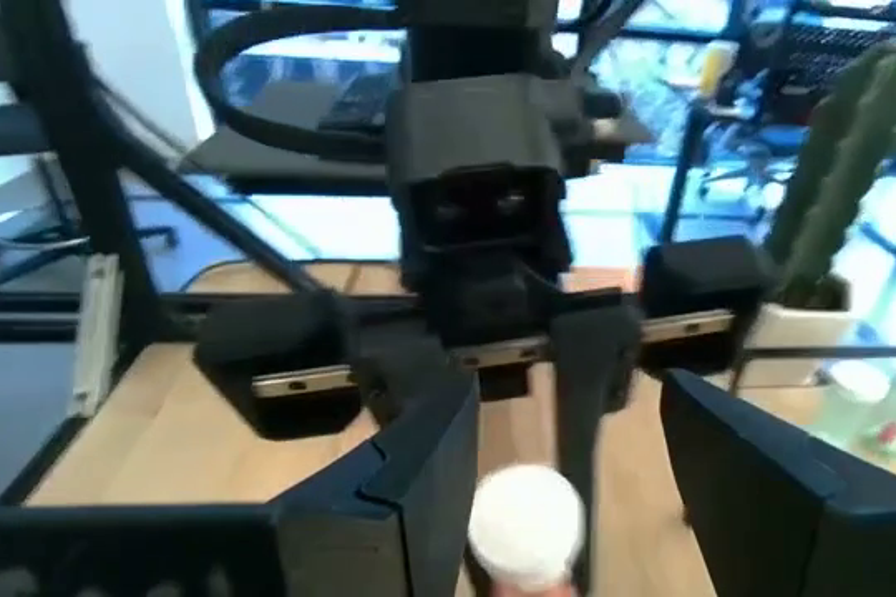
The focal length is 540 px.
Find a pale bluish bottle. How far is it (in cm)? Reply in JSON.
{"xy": [858, 383], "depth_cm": 29.0}
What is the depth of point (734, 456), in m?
0.077
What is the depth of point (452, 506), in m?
0.079
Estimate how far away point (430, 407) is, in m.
0.086
